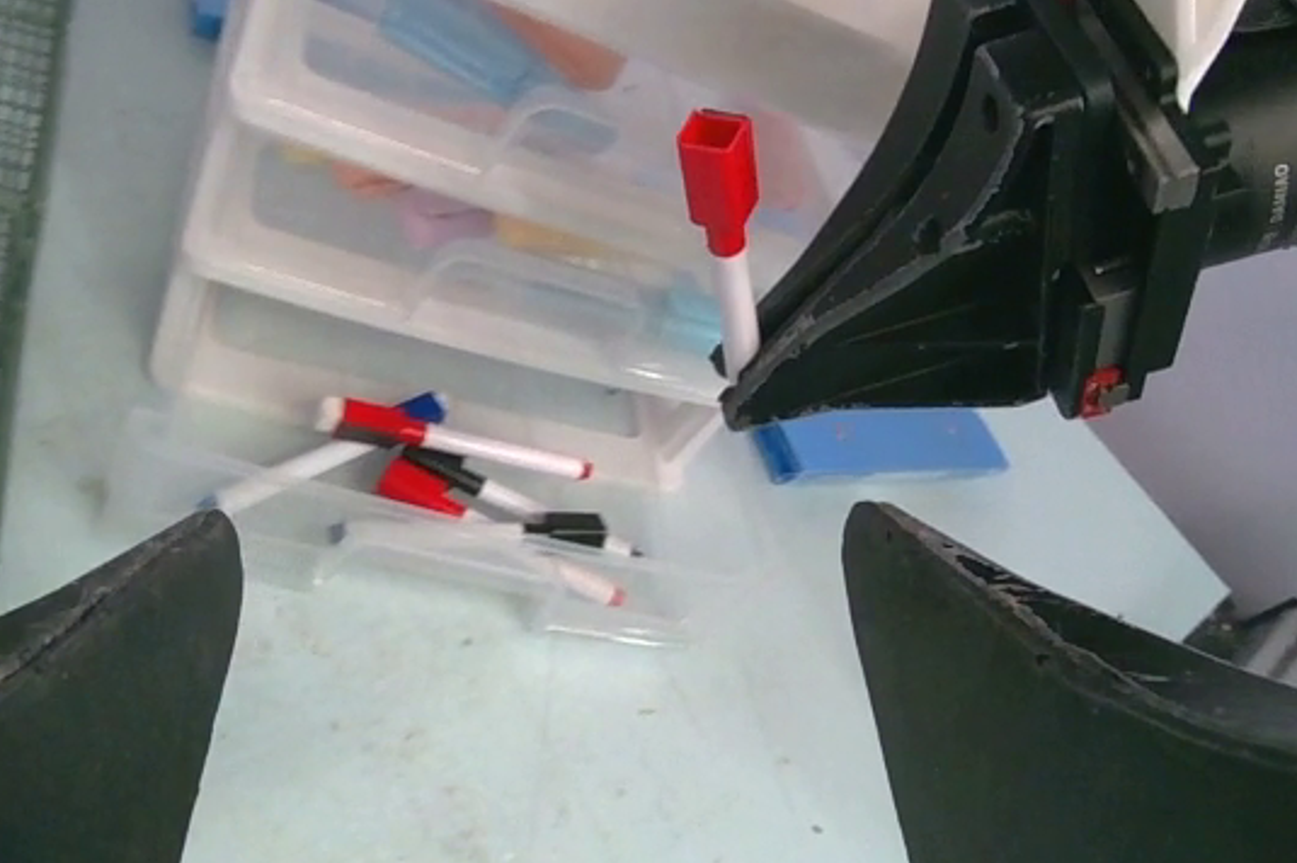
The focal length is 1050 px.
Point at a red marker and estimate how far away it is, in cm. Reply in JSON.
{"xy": [355, 420], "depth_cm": 38.2}
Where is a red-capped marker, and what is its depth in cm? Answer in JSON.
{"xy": [721, 170], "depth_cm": 21.8}
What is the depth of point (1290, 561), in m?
0.67
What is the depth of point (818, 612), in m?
0.48
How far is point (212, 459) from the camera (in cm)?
38.1
